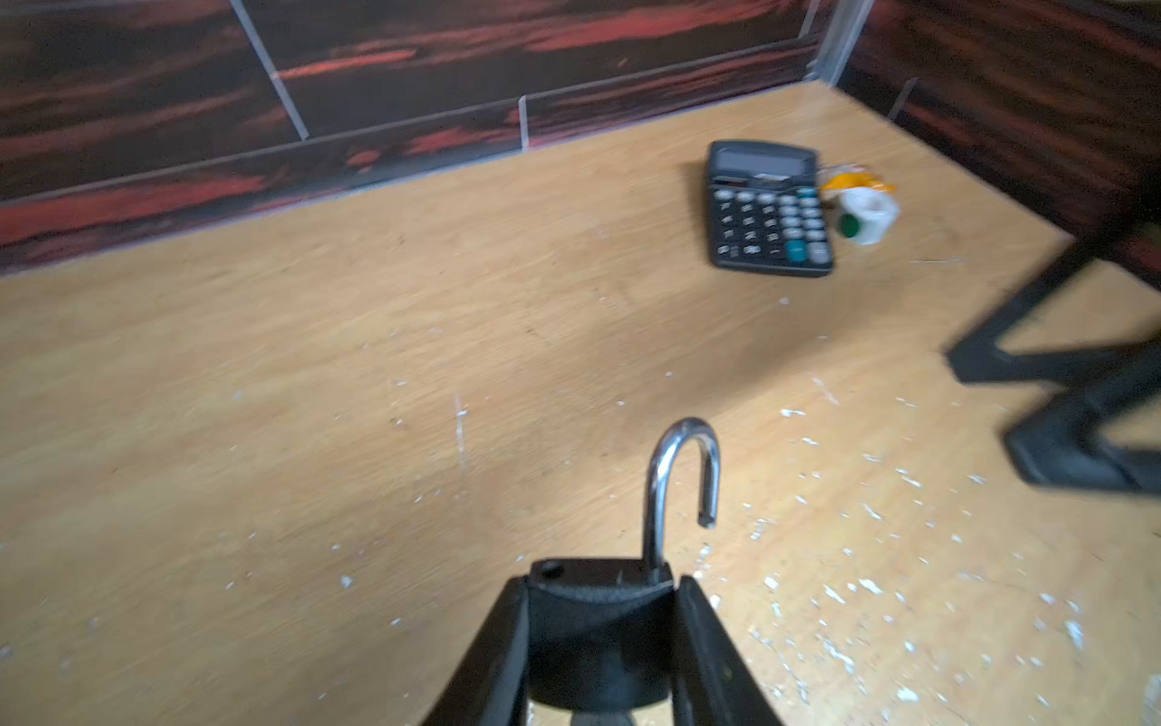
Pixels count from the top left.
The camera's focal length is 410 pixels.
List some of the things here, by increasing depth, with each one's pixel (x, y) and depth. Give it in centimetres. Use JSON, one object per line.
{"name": "black calculator", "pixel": [764, 215], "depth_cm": 40.1}
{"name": "white tape roll", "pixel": [868, 213], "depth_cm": 40.3}

